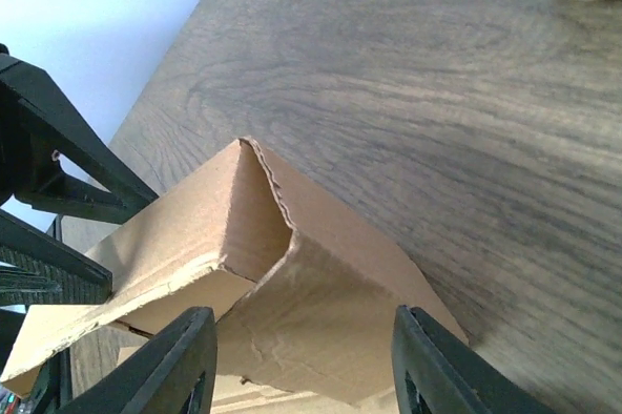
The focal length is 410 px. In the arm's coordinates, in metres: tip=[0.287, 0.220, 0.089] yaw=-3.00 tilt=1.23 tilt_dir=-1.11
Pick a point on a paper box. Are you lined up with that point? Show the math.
Paper box: pixel (303, 285)
Going straight down, the gripper lands at: (456, 388)
Error right in the image ≈ -0.001 m
Error up in the image ≈ 0.011 m
Image right, in the arm's axes = (cos(yaw), sin(yaw)) = (cos(-3.00), sin(-3.00)) = (-0.990, -0.141)
Image up, in the arm's axes = (-sin(yaw), cos(yaw)) = (0.141, -0.990)
Move = error right * image right + error up * image up = -0.001 * (-0.990, -0.141) + 0.011 * (0.141, -0.990) = (0.003, -0.011) m
Goal = tip + move = (0.287, 0.220) + (0.003, -0.011) = (0.290, 0.209) m
Distance to move = sqrt(0.003^2 + (-0.011)^2) = 0.011 m
Lined up (within 0.02 m)? 0.011 < 0.02, so yes
